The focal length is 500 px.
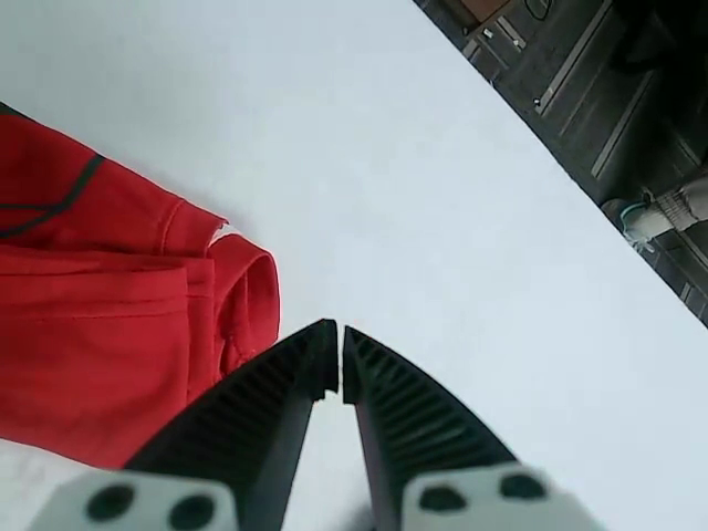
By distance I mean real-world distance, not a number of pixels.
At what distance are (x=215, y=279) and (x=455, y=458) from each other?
6.15 inches

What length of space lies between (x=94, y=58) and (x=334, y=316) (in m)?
0.16

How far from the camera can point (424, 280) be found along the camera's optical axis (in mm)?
283

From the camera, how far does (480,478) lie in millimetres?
79

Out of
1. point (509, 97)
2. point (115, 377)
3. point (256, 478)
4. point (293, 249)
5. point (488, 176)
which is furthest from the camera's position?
point (509, 97)

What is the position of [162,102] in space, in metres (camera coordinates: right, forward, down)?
(-0.094, 0.233, -0.076)

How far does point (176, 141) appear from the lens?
23.5 cm

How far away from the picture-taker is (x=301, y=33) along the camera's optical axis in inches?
10.38

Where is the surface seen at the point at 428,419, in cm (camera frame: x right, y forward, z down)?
(1.2, 9.6, 3.0)

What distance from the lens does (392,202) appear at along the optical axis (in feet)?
0.91

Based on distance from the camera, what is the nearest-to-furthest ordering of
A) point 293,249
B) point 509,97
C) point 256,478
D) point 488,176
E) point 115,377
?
1. point 256,478
2. point 115,377
3. point 293,249
4. point 488,176
5. point 509,97

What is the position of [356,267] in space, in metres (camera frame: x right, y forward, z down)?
(-0.004, 0.267, 0.001)

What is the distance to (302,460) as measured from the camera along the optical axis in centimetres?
24.7

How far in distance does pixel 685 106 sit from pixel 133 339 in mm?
1799

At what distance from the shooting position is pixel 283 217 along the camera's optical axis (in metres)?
0.25

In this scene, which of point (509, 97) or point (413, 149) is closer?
point (413, 149)

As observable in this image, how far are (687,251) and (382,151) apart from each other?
1506 millimetres

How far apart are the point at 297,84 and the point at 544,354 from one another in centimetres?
21.8

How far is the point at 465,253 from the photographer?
29.6cm

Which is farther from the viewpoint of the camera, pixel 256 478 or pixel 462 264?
pixel 462 264

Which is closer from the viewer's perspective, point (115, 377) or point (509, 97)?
point (115, 377)

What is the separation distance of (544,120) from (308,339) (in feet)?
4.46

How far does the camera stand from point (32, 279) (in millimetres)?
194
